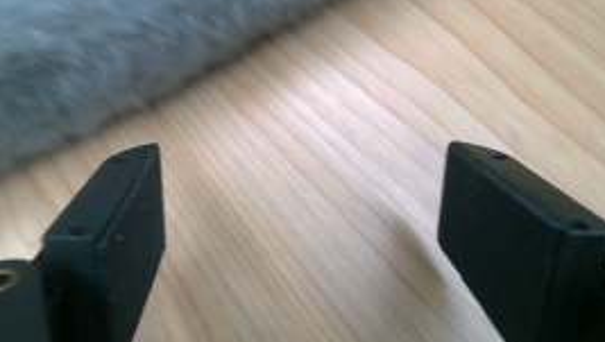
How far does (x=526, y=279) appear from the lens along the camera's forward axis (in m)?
0.07

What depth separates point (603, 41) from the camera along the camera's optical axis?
0.14 metres

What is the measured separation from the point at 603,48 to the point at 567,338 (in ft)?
0.34

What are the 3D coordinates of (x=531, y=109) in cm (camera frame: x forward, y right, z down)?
(13.3, 6.0, -1.6)

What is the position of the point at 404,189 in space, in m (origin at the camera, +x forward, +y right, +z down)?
(0.123, 0.024, 0.004)

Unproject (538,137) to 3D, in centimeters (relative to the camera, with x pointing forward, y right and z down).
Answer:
(13.0, 6.0, -0.9)

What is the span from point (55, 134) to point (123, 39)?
1.16 inches

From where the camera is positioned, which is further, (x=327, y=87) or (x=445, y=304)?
(x=327, y=87)

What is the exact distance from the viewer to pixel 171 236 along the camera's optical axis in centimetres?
11.5

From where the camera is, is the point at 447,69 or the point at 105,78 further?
the point at 447,69

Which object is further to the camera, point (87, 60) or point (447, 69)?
point (447, 69)

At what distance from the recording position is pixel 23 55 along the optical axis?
3.87 inches

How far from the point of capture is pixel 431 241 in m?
0.12

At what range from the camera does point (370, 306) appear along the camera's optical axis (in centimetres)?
11.1

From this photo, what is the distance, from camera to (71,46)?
0.10m

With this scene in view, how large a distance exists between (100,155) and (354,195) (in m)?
0.07

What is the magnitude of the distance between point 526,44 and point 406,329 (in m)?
0.09

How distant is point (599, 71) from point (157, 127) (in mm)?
120

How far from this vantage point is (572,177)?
4.97 inches

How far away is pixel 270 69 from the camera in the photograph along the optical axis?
13.5 cm
